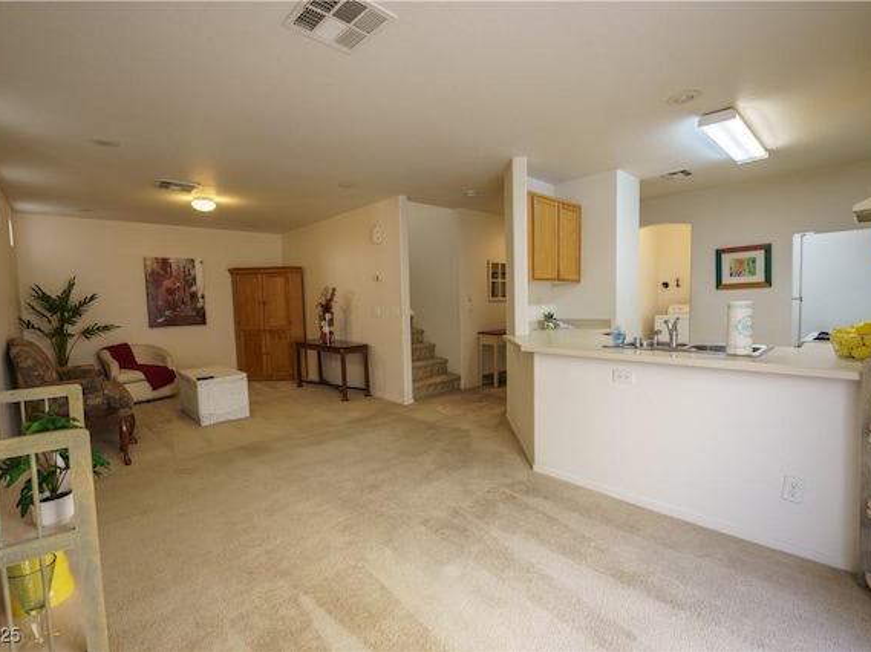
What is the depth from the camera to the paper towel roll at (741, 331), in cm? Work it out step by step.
Edge pixels: (741, 300), (739, 355)
Actual size across the view ≈ 29.8 cm
Apparent size = √((741 − 739)² + (355 − 300)²) = 55 px
Focal length ≈ 430 px
Depth = focal length × actual size ÷ apparent size = 430 × 29.8 ÷ 55 = 233.0 cm
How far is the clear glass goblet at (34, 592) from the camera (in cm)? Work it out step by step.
Edge pixels: (46, 555), (40, 643)
Actual size across the view ≈ 23.6 cm
Apparent size = √((46 − 40)² + (643 − 555)²) = 88 px
Depth = focal length × actual size ÷ apparent size = 430 × 23.6 ÷ 88 = 115.3 cm
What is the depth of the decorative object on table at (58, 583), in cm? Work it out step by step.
Edge pixels: (12, 601), (75, 582)
Actual size across the view ≈ 19.9 cm
Apparent size = √((75 − 12)² + (601 − 582)²) = 66 px
Depth = focal length × actual size ÷ apparent size = 430 × 19.9 ÷ 66 = 129.7 cm
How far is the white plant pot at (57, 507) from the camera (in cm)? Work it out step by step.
Edge pixels: (58, 493), (58, 526)
Actual size across the view ≈ 9.7 cm
Apparent size = 526 − 493 = 33 px
Depth = focal length × actual size ÷ apparent size = 430 × 9.7 ÷ 33 = 126.4 cm
